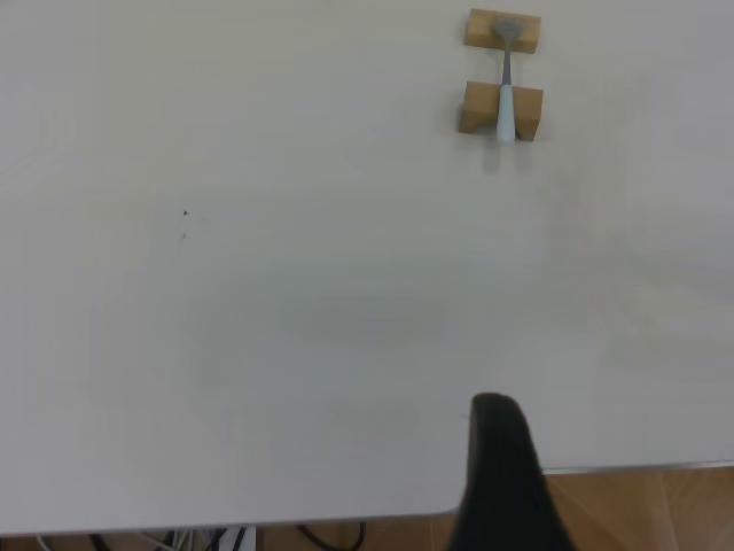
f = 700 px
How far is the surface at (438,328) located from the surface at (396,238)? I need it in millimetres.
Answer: 79
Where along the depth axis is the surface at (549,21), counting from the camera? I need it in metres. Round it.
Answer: 0.62
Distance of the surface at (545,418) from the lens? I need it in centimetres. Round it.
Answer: 47
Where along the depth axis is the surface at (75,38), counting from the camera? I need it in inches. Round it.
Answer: 24
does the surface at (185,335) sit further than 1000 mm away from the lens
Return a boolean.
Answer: false
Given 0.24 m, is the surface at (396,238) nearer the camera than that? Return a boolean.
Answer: false
